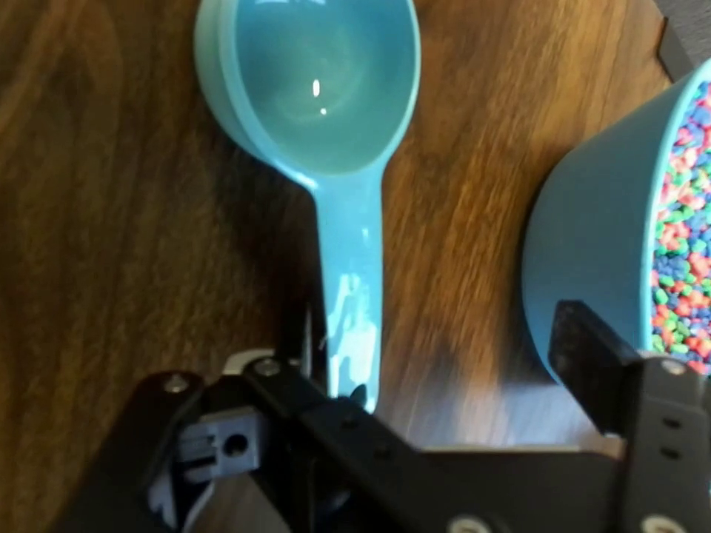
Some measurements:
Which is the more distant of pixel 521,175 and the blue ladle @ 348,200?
pixel 521,175
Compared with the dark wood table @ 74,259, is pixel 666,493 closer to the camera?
Yes
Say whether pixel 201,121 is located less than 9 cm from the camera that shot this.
No
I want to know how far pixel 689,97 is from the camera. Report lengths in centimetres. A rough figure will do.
19
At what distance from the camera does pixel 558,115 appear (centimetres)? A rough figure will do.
26
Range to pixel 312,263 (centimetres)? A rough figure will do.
17
